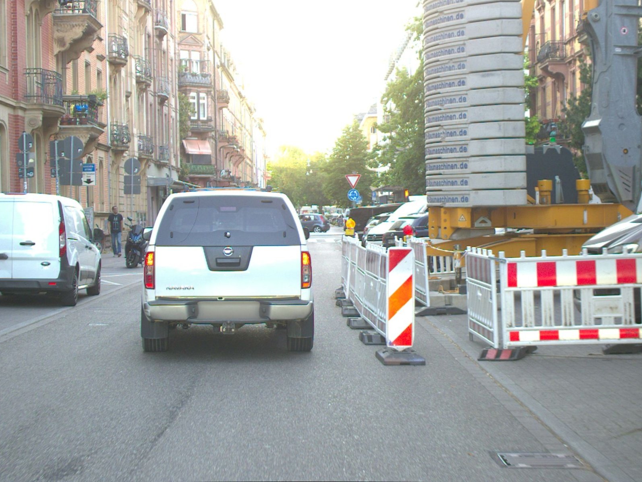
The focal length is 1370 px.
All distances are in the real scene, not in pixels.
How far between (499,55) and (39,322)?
28.3 ft

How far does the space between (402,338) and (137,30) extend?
48287 millimetres

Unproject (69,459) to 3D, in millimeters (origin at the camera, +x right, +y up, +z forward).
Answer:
(-1585, -1371, 8659)

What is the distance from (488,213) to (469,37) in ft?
9.63

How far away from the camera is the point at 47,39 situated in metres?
39.8

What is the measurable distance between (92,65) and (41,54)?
29.3 feet

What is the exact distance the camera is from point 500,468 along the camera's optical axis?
859cm

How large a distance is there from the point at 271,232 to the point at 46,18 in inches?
1038

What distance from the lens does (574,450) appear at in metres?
9.22

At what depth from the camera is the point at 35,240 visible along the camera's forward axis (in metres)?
21.5

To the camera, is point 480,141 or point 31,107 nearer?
point 480,141

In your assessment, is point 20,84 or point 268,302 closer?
point 268,302

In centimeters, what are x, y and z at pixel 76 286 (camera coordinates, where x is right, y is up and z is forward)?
(-386, -71, 2166)

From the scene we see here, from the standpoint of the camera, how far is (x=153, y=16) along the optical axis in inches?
2544

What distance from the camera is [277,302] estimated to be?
13935 mm

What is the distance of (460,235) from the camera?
2328 centimetres

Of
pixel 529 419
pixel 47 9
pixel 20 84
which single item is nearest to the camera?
pixel 529 419

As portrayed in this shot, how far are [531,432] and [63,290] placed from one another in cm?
1366

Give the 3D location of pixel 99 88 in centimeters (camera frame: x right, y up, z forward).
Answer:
(-822, 561, 5099)

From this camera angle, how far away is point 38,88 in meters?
38.4

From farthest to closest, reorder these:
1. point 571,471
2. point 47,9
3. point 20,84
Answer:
point 47,9 > point 20,84 > point 571,471

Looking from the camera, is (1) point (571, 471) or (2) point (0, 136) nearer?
(1) point (571, 471)

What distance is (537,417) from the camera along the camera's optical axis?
10.6 meters
